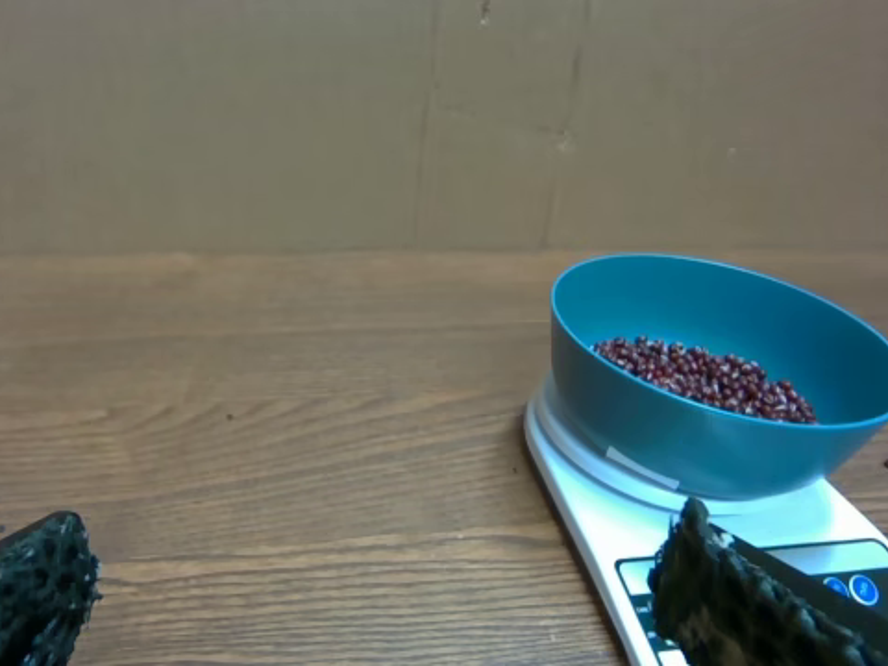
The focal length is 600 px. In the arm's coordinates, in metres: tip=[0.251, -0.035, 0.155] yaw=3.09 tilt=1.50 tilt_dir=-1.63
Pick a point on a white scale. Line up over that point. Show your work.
White scale: at (803, 526)
Spot straight below the gripper: below the image
Error right in the image ≈ 0.220 m
Error up in the image ≈ 0.148 m
Image right, in the arm's axes = (cos(yaw), sin(yaw)) = (cos(3.09), sin(3.09)) = (-0.999, 0.052)
Image up, in the arm's axes = (-sin(yaw), cos(yaw)) = (-0.052, -0.999)
Move = error right * image right + error up * image up = 0.220 * (-0.999, 0.052) + 0.148 * (-0.052, -0.999) = (-0.227, -0.136) m
Target = tip + move = (0.251, -0.035) + (-0.227, -0.136) = (0.024, -0.171) m
Length of the move = sqrt((-0.227)^2 + (-0.136)^2) = 0.265 m
Lined up before moving (within 0.02 m)? 0.265 >= 0.02, so no
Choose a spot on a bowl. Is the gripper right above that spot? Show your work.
Bowl: at (722, 454)
Spot straight below the gripper: below the image
Error right in the image ≈ 0.149 m
Error up in the image ≈ 0.132 m
Image right, in the arm's axes = (cos(yaw), sin(yaw)) = (cos(3.09), sin(3.09)) = (-0.999, 0.052)
Image up, in the arm's axes = (-sin(yaw), cos(yaw)) = (-0.052, -0.999)
Move = error right * image right + error up * image up = 0.149 * (-0.999, 0.052) + 0.132 * (-0.052, -0.999) = (-0.156, -0.124) m
Target = tip + move = (0.251, -0.035) + (-0.156, -0.124) = (0.095, -0.159) m
Length of the move = sqrt((-0.156)^2 + (-0.124)^2) = 0.199 m
Lined up (within 0.02 m)? 0.199 >= 0.02, so no
